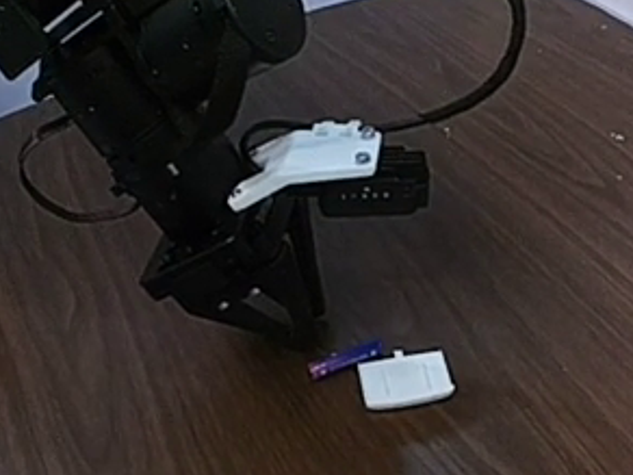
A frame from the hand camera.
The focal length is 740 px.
Question: closer one? point [475, 11] / point [196, 63]
Answer: Point [196, 63]

Question: Point [519, 315] and point [157, 14]: which one is nearer to the camera?
Answer: Point [157, 14]

Question: depth check: point [378, 289] beyond point [150, 178]? Write 1 for yes and 0 for no.
Answer: 1

Question: Tell me if point [139, 155] is beyond 140 millimetres from the camera. Write 1 for yes and 0 for no.
Answer: 1

Question: Please give distance of point [139, 155] from point [196, 63].
Answer: 56 millimetres

